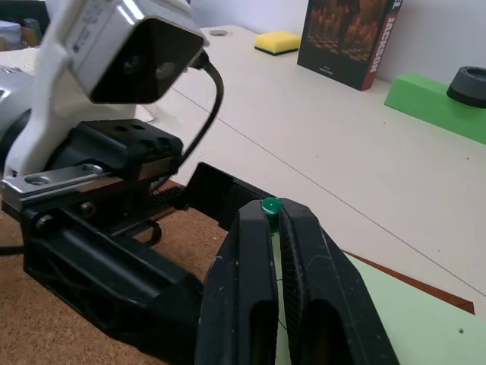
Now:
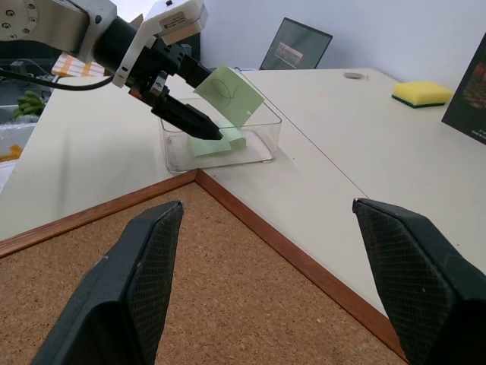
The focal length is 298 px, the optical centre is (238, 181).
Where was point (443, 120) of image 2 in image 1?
[297, 63]
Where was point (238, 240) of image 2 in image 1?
hidden
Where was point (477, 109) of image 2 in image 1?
[319, 49]
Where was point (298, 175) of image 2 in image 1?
[181, 129]
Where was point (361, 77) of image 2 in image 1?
[225, 33]
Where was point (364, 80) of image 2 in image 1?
[229, 35]
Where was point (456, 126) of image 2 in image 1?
[308, 66]
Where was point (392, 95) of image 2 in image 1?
[255, 46]
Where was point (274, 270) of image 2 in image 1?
hidden
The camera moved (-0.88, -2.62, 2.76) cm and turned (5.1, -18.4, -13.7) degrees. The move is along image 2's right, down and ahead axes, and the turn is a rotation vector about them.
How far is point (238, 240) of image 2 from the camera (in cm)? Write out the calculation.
Same point in image 1: hidden, so can't triangulate
Depth by eye ≈ 27.3 cm
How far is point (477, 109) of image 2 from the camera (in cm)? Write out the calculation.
Same point in image 1: (319, 49)
Lens distortion: too large to triangulate
Depth by eye ≈ 50.0 cm
